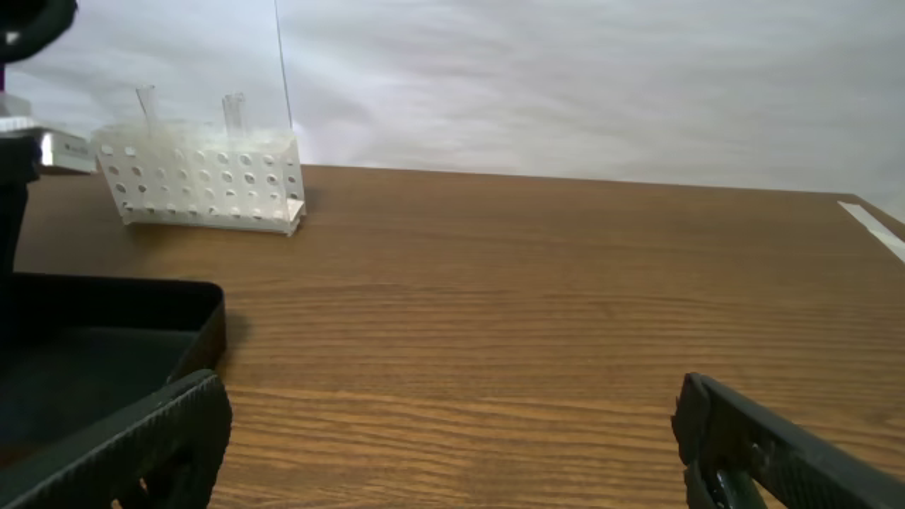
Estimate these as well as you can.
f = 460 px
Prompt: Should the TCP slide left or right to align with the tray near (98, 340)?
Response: I'd say left.

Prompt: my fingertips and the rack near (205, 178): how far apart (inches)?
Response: Estimated at 17 in.

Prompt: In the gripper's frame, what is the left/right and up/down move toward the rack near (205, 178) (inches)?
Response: To line the gripper up with the rack near (205, 178) in its own frame, it should move 10 in left and 3 in down.

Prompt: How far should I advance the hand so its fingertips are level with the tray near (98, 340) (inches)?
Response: Around 7 in to go.

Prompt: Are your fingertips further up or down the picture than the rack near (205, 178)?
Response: In the picture, the fingertips appear further down.

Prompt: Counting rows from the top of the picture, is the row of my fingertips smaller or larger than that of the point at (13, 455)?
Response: The row number is smaller for the fingertips.

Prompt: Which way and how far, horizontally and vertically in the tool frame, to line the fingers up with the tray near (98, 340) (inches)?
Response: It's 10 in left and 5 in down in the gripper's frame.

